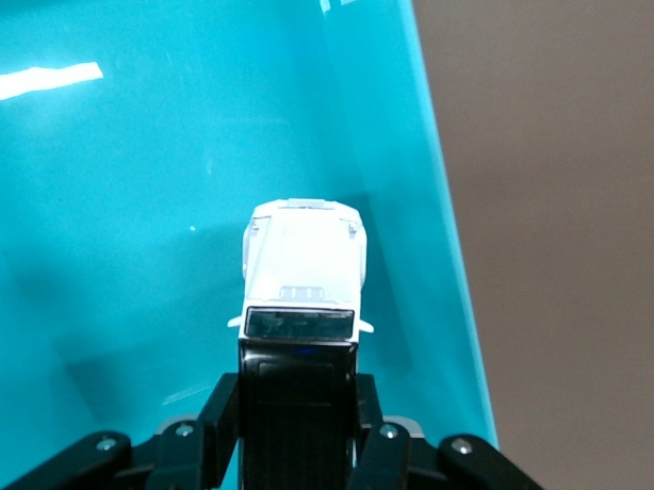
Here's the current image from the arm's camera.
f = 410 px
* **3D dist the point at <530, 12> to the bin near <143, 203> (centimetres):** 26.5
* **depth at the bin near <143, 203> (centimetres):** 24.3
* **3D distance between the toy near <303, 270> and the point at <255, 484> (centimetres):** 7.9
* **the point at <648, 258> behind the toy near <303, 270> (depth) (centimetres):** 16.1
* **the point at <132, 308> range from camera (centimetres):** 25.7
* **the point at <41, 262> camera range (centimetres):** 24.0
* **the point at <549, 42> depth estimate (centimetres):** 26.2
